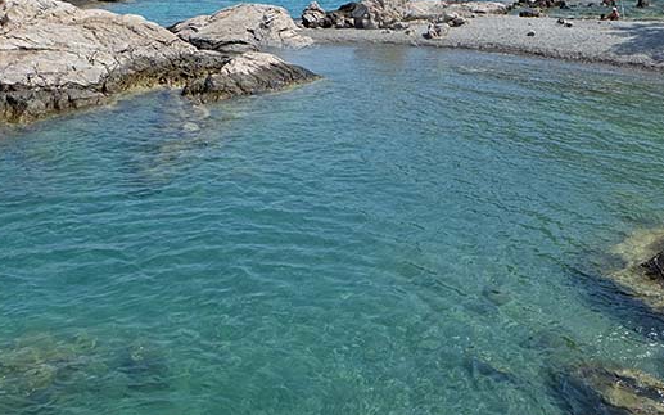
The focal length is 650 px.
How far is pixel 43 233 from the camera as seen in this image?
1486cm

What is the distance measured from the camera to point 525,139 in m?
20.7

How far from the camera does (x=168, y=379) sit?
10.2 m

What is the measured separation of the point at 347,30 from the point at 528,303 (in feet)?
103

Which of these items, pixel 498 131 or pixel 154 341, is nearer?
pixel 154 341

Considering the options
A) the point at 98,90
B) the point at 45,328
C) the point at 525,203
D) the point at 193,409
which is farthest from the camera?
the point at 98,90

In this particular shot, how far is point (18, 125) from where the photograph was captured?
2266cm

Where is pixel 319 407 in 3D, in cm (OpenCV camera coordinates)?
(-18, 290, 970)

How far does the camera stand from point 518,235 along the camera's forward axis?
14.5 m

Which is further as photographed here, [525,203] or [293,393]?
[525,203]

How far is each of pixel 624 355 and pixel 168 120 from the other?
56.9 ft

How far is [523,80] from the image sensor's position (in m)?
28.1

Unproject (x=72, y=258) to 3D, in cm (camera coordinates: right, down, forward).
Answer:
(-533, 104, 1378)

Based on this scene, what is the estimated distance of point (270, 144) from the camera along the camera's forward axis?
20.6 meters

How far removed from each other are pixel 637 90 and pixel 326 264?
18725 millimetres

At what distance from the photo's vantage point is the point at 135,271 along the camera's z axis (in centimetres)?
1327

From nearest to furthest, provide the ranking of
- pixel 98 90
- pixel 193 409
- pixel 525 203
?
1. pixel 193 409
2. pixel 525 203
3. pixel 98 90

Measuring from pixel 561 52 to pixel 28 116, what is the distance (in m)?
24.4

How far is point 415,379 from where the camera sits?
402 inches

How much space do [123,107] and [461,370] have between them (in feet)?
61.1

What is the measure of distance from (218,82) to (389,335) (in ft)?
57.7

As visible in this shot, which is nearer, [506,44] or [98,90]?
[98,90]

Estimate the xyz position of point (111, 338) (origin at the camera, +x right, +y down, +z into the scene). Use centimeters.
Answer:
(-367, 216, 1118)
